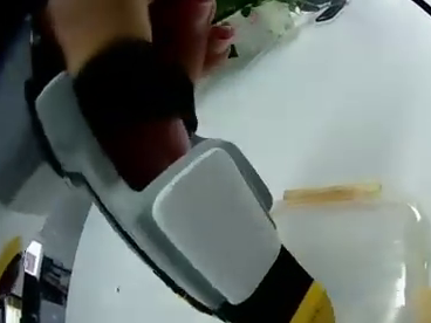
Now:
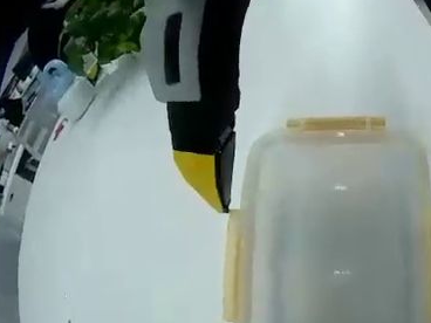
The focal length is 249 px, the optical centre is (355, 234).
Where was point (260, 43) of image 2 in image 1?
[338, 73]
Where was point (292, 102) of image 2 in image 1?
[355, 148]
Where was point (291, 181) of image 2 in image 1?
[334, 238]
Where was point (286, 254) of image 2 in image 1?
hidden
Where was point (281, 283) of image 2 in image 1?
out of view
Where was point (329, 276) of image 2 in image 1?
out of view
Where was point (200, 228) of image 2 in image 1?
hidden
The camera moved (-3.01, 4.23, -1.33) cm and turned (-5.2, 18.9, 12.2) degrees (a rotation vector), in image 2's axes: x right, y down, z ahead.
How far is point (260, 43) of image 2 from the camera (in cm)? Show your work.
Match in image 1: (338, 73)
Lens distortion: too large to triangulate
Depth: about 26.8 cm
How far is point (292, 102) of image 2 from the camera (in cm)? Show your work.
Match in image 1: (355, 148)
Lens distortion: too large to triangulate
Depth: about 23.4 cm
